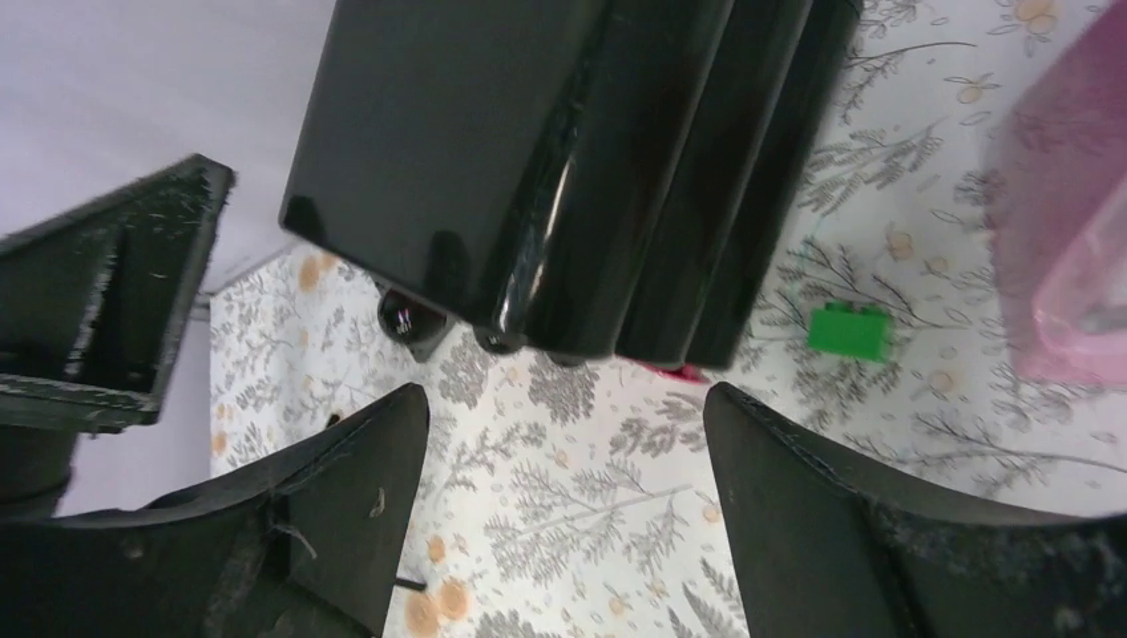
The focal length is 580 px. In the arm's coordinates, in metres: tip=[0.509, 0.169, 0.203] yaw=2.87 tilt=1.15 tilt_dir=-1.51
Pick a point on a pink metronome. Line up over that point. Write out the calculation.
Pink metronome: pixel (1065, 226)
Where the gripper would land: (788, 407)
Offset right in the picture ≈ 0.112 m
Offset up in the picture ≈ 0.050 m
Picture right, in the arm's axes = (cos(yaw), sin(yaw)) = (cos(2.87), sin(2.87)) = (-0.963, 0.268)
Picture up, in the arm's axes = (-sin(yaw), cos(yaw)) = (-0.268, -0.963)
Move = offset right * picture right + offset up * picture up = 0.112 * (-0.963, 0.268) + 0.050 * (-0.268, -0.963) = (-0.121, -0.018) m
New position = tip + move = (0.509, 0.169) + (-0.121, -0.018) = (0.388, 0.151) m
Length of the move = sqrt((-0.121)^2 + (-0.018)^2) = 0.122 m
Lined up to begin with (within 0.02 m)? 0.122 >= 0.02, so no
